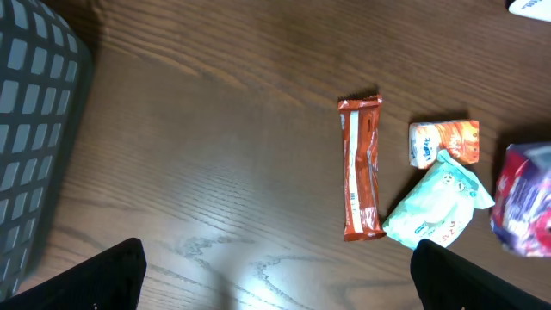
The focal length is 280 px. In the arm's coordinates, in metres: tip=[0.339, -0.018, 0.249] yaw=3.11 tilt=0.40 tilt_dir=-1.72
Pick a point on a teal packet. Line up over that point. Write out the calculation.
Teal packet: at (431, 216)
Spot straight below the gripper: (265, 169)
Offset right in the image ≈ 0.196 m
Offset up in the image ≈ -0.050 m
Image right, in the arm's axes = (cos(yaw), sin(yaw)) = (cos(3.11), sin(3.11)) = (-1.000, 0.032)
Image up, in the arm's axes = (-sin(yaw), cos(yaw)) = (-0.032, -1.000)
Move = offset right × image right + offset up × image up = 0.196 × (-1.000, 0.032) + (-0.050) × (-0.032, -1.000) = (-0.194, 0.056) m
Target = tip + move = (0.339, -0.018) + (-0.194, 0.056) = (0.145, 0.038) m
Distance to move = √((-0.194)² + 0.056²) = 0.202 m
Already lined up (within 0.02 m)? 0.202 ≥ 0.02, so no
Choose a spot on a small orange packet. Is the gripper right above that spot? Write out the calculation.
Small orange packet: at (452, 136)
Spot straight below the gripper: (265, 169)
Offset right in the image ≈ 0.219 m
Offset up in the image ≈ 0.045 m
Image right, in the arm's axes = (cos(yaw), sin(yaw)) = (cos(3.11), sin(3.11)) = (-1.000, 0.032)
Image up, in the arm's axes = (-sin(yaw), cos(yaw)) = (-0.032, -1.000)
Move = offset right × image right + offset up × image up = 0.219 × (-1.000, 0.032) + 0.045 × (-0.032, -1.000) = (-0.220, -0.038) m
Target = tip + move = (0.339, -0.018) + (-0.220, -0.038) = (0.119, -0.056) m
Distance to move = √((-0.220)² + (-0.038)²) = 0.223 m
Lined up (within 0.02 m)? 0.223 ≥ 0.02, so no
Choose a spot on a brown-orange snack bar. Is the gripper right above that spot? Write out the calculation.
Brown-orange snack bar: at (360, 111)
Spot straight below the gripper: (265, 169)
Offset right in the image ≈ 0.113 m
Offset up in the image ≈ 0.074 m
Image right, in the arm's axes = (cos(yaw), sin(yaw)) = (cos(3.11), sin(3.11)) = (-1.000, 0.032)
Image up, in the arm's axes = (-sin(yaw), cos(yaw)) = (-0.032, -1.000)
Move = offset right × image right + offset up × image up = 0.113 × (-1.000, 0.032) + 0.074 × (-0.032, -1.000) = (-0.115, -0.070) m
Target = tip + move = (0.339, -0.018) + (-0.115, -0.070) = (0.224, -0.088) m
Distance to move = √((-0.115)² + (-0.070)²) = 0.135 m
Lined up (within 0.02 m)? 0.135 ≥ 0.02, so no
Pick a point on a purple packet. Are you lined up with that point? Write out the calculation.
Purple packet: at (521, 211)
Spot straight below the gripper: (265, 169)
Offset right in the image ≈ 0.285 m
Offset up in the image ≈ -0.038 m
Image right, in the arm's axes = (cos(yaw), sin(yaw)) = (cos(3.11), sin(3.11)) = (-1.000, 0.032)
Image up, in the arm's axes = (-sin(yaw), cos(yaw)) = (-0.032, -1.000)
Move = offset right × image right + offset up × image up = 0.285 × (-1.000, 0.032) + (-0.038) × (-0.032, -1.000) = (-0.284, 0.047) m
Target = tip + move = (0.339, -0.018) + (-0.284, 0.047) = (0.055, 0.029) m
Distance to move = √((-0.284)² + 0.047²) = 0.288 m
Lined up (within 0.02 m)? 0.288 ≥ 0.02, so no
